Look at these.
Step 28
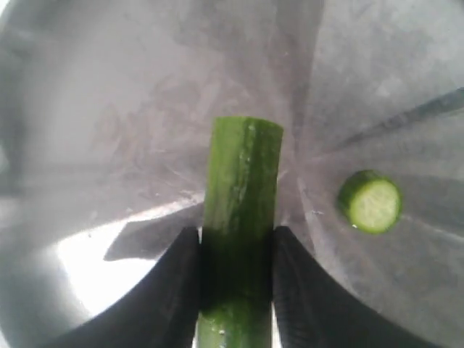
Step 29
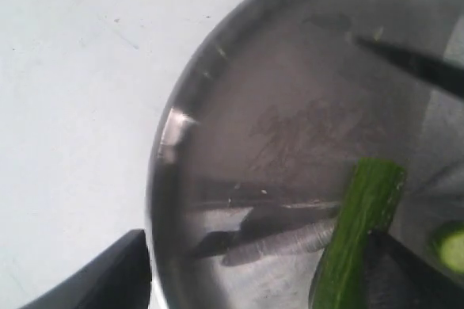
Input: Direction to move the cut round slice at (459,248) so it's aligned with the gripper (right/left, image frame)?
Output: left
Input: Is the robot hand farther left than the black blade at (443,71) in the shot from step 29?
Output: yes
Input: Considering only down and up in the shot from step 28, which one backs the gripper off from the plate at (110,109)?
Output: down
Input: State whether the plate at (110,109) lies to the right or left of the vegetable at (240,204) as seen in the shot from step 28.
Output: left
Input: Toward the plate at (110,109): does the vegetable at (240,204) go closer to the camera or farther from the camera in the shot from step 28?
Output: farther
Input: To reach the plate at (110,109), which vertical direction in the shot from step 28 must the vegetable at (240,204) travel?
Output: up
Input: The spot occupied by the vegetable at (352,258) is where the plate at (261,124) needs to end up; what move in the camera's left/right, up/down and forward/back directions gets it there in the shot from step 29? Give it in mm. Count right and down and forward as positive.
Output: (+38, +61, -42)
